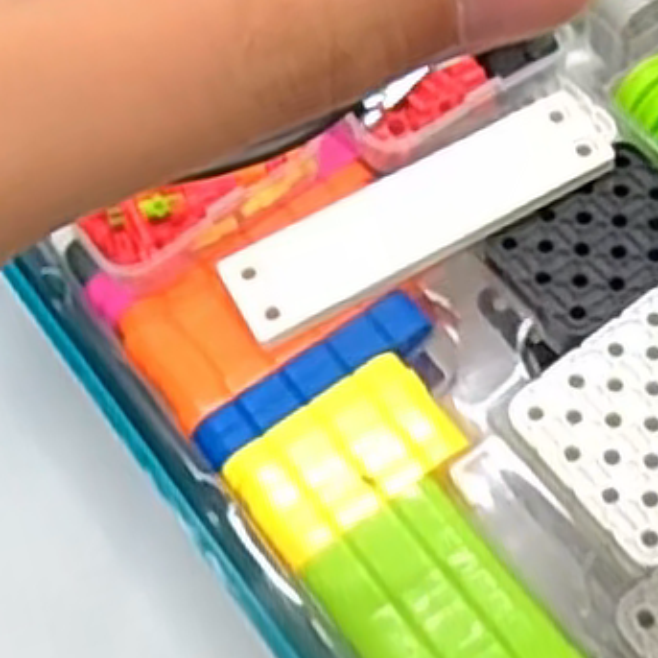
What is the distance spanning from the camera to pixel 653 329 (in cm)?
31.6

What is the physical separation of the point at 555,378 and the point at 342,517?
0.059 m

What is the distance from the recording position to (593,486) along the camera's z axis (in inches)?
11.84

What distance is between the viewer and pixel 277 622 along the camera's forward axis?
297mm

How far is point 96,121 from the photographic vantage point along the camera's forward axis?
0.354 feet

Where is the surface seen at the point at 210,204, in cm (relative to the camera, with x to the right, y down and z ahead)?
(-2.9, -3.0, 32.3)

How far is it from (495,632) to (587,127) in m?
0.130

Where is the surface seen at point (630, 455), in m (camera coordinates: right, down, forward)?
(0.069, 0.029, 0.303)

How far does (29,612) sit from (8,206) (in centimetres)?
25.4

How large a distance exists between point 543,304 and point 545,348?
0.038 ft

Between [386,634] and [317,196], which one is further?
[317,196]

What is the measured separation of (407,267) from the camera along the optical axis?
12.96 inches

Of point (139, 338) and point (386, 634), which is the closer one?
point (386, 634)

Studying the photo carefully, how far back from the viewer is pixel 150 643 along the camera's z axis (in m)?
0.339

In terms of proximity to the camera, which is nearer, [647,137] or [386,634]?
[386,634]

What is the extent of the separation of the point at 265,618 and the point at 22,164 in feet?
0.676

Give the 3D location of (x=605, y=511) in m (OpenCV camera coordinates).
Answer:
(0.062, 0.041, 0.298)

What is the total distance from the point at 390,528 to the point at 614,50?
0.150 meters

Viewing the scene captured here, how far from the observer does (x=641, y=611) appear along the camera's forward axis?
287 mm

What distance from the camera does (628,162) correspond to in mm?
338

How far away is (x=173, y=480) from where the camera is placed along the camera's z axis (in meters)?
0.312
